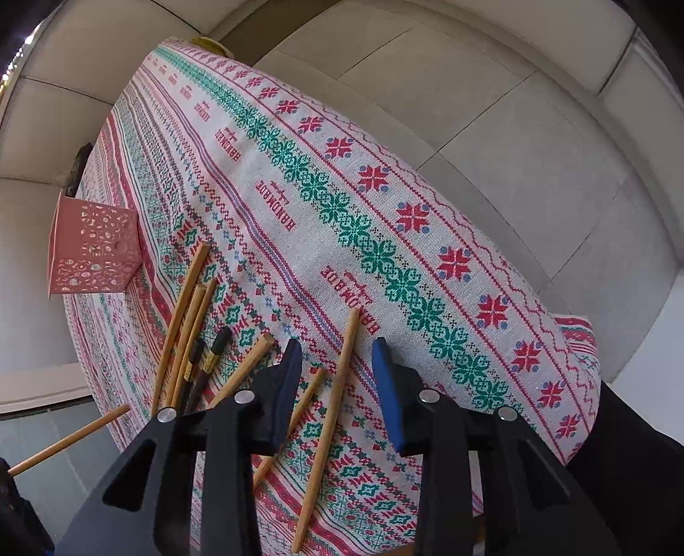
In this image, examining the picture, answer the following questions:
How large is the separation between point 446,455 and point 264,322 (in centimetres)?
12.3

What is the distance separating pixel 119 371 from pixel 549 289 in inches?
26.41

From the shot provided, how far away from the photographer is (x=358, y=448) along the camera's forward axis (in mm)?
128

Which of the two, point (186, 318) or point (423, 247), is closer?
point (423, 247)

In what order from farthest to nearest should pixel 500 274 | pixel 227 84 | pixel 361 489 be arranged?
1. pixel 227 84
2. pixel 361 489
3. pixel 500 274

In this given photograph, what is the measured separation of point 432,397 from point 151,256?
25.0cm

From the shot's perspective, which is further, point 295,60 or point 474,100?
point 295,60

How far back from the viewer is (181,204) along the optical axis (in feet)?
0.568

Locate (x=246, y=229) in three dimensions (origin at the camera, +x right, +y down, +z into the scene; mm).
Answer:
(-57, -33, 154)

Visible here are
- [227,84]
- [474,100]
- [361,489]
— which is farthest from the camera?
[474,100]

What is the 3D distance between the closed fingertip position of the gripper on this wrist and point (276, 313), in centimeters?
4.3

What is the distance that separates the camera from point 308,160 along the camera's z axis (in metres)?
0.136

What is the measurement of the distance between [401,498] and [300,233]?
0.560ft

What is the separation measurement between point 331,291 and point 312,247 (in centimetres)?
2.5

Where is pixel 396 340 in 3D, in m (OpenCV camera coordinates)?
(0.028, 0.027, 0.121)

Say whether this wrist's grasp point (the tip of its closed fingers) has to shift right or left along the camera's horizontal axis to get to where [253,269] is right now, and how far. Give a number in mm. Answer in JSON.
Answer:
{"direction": "left", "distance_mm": 52}

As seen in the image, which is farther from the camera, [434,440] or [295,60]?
[295,60]

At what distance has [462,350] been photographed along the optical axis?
107mm

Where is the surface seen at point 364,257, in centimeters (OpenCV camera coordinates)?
(1.3, -1.2, 12.5)

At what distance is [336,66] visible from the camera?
46.6 centimetres

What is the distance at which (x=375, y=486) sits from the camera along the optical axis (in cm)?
12.4

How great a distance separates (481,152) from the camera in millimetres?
375

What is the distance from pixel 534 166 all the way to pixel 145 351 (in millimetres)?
628

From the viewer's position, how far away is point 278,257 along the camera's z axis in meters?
0.146

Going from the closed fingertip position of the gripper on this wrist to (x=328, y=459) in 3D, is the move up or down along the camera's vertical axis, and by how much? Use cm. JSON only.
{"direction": "down", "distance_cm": 7.1}

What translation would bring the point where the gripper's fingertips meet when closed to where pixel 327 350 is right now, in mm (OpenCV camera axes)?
(-7, -1, 5)

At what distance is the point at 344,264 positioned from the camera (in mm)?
130
